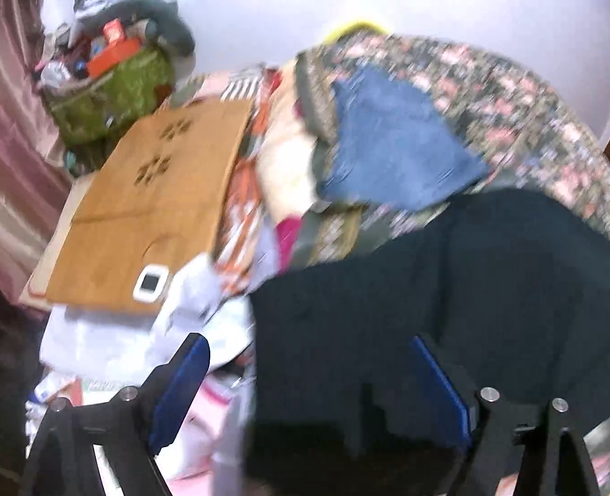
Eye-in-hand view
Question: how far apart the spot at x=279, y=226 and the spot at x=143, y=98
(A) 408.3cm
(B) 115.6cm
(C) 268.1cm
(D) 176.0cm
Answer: (B) 115.6cm

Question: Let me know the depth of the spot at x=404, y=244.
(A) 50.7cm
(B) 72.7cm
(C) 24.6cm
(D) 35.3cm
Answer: (C) 24.6cm

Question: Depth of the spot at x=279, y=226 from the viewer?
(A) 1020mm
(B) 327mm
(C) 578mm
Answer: (B) 327mm

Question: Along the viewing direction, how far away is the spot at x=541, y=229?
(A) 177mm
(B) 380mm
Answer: (A) 177mm

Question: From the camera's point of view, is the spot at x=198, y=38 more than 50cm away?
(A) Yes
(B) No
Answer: (A) Yes

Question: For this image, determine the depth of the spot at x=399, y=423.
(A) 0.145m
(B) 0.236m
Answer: (A) 0.145m

